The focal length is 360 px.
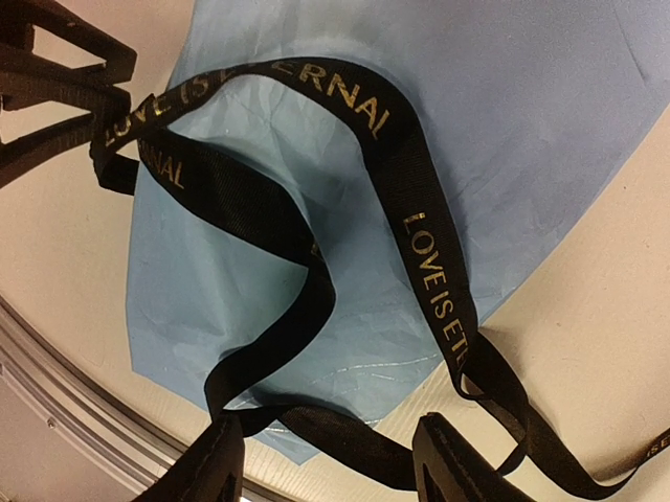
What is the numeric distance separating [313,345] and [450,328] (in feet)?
0.203

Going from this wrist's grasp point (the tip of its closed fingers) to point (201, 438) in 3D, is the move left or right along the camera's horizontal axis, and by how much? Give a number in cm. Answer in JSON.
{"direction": "left", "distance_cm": 3.3}

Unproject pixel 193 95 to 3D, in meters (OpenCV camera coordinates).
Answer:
(-0.047, -0.055, 0.112)

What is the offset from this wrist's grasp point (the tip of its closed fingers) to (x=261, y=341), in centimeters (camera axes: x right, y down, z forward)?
(-3.1, -1.3, 5.6)

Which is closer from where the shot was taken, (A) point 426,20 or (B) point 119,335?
(A) point 426,20

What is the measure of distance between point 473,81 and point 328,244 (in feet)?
0.281

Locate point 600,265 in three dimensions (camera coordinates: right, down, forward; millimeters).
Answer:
(159, 8, 169)

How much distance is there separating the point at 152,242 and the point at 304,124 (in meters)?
0.095

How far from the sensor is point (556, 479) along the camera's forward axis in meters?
0.194

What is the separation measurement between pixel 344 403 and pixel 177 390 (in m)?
0.100

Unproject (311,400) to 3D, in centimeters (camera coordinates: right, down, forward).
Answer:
(-0.8, 7.3, 16.8)

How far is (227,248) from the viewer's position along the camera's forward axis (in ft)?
0.459

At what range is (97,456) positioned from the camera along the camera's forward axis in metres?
0.254

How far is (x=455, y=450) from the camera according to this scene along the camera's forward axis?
71mm

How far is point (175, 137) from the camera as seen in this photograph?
0.408 feet

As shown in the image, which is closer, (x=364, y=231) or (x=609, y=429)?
(x=364, y=231)

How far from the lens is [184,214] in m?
0.140

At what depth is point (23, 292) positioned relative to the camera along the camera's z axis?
0.247m

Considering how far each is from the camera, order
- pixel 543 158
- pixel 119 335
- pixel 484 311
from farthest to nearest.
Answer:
pixel 119 335 > pixel 484 311 > pixel 543 158

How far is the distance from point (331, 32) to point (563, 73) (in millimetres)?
99

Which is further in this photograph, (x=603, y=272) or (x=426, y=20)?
(x=603, y=272)

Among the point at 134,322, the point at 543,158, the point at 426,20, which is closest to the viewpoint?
the point at 426,20

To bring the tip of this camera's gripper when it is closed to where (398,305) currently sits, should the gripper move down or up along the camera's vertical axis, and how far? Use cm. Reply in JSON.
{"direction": "up", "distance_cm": 2.8}

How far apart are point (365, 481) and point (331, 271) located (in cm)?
17.8

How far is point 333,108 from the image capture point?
12.0 cm

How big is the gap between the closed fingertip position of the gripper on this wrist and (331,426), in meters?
0.082

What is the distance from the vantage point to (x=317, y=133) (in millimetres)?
125
